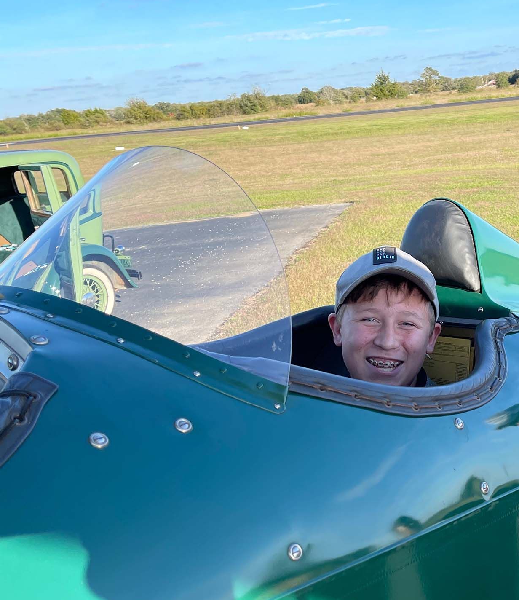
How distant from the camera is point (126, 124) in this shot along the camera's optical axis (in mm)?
47815

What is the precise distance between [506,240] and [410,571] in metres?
2.01

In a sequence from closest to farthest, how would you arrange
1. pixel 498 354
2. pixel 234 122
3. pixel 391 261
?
pixel 498 354
pixel 391 261
pixel 234 122

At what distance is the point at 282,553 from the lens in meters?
1.17

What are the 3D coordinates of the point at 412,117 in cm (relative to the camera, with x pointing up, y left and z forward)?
(883, -741, 3334)

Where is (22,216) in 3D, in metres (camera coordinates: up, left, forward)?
(1.03, 2.92, 8.68)

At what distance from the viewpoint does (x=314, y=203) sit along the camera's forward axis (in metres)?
14.2

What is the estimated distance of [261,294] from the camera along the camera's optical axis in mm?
1655

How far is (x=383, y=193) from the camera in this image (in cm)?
1413

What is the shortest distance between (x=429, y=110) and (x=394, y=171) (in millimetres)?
21065

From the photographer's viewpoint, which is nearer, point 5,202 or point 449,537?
point 449,537

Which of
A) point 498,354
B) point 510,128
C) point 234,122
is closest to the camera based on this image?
point 498,354

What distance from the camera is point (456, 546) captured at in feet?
4.56

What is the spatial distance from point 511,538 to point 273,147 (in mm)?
26604

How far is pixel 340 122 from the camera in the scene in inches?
1381

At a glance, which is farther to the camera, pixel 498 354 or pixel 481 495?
pixel 498 354

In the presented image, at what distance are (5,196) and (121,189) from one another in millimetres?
7159

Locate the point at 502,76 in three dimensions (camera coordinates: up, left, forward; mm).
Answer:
(17745, -19259, 54299)

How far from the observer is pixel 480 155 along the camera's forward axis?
19.0 m

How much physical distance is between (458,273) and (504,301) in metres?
0.21

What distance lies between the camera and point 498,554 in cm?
146

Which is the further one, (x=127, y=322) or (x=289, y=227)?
(x=289, y=227)

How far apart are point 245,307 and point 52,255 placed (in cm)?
51
